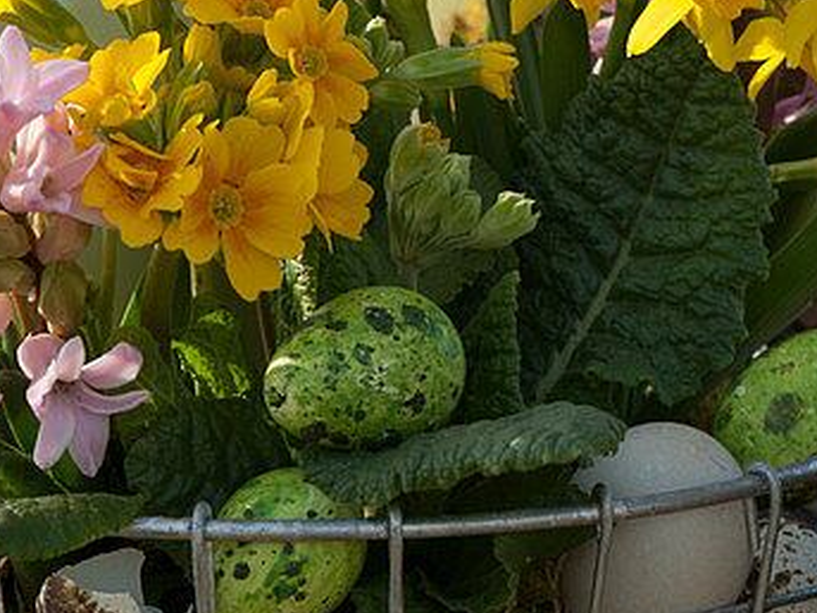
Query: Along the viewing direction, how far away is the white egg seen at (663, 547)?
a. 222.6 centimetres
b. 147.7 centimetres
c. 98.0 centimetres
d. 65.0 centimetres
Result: d
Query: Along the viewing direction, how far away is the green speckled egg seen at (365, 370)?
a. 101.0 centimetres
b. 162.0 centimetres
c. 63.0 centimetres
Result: c
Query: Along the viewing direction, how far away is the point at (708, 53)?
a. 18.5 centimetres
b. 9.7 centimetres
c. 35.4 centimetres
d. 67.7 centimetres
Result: d
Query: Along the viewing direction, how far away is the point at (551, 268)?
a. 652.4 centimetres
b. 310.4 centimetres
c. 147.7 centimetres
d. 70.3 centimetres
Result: d
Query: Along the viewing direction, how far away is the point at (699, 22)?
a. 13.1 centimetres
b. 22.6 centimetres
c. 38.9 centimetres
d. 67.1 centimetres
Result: d
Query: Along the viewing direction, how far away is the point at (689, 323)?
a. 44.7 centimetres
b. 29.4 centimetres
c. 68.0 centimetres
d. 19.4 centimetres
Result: c
